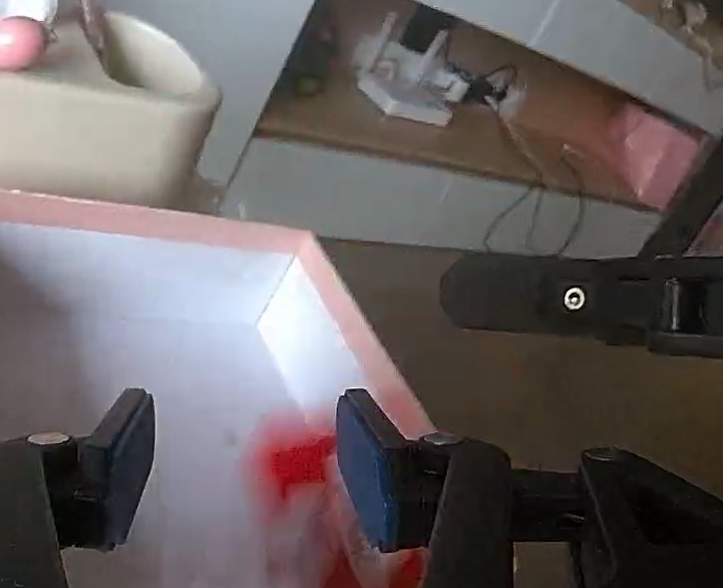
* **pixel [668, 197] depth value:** 2299 millimetres
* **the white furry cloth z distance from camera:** not in view
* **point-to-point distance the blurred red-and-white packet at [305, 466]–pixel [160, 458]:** 67 millimetres
